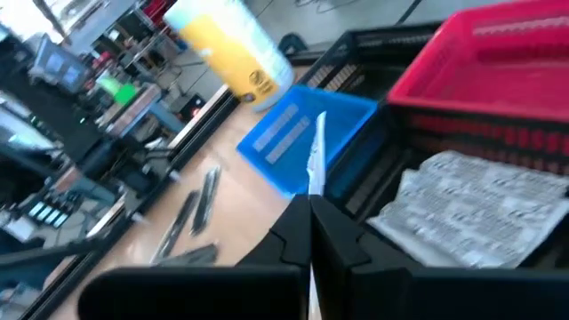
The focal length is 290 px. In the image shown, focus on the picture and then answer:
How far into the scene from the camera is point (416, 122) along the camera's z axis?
232 millimetres

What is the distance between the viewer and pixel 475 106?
0.19 meters

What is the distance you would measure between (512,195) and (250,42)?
0.40 metres

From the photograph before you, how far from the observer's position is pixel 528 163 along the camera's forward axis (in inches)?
7.16

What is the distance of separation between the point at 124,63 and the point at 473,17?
5668 mm

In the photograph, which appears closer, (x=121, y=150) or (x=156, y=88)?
(x=121, y=150)

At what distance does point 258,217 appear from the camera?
0.35 metres

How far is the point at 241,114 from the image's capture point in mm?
580

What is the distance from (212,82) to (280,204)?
3.90 metres

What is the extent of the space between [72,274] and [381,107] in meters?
0.62

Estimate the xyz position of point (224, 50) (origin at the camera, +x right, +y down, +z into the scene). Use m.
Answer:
(-0.090, -0.169, 0.448)

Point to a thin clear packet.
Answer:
[316, 151]

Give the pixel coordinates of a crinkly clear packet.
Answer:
[480, 209]

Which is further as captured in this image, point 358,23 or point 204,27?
point 358,23

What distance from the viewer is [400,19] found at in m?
2.12

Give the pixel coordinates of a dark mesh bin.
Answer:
(369, 164)

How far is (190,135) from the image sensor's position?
2.089ft

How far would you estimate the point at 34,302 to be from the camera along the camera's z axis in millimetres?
563

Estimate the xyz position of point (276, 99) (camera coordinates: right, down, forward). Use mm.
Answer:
(-10, -105, 509)

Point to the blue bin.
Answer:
(302, 133)

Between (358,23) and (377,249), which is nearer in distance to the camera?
(377,249)
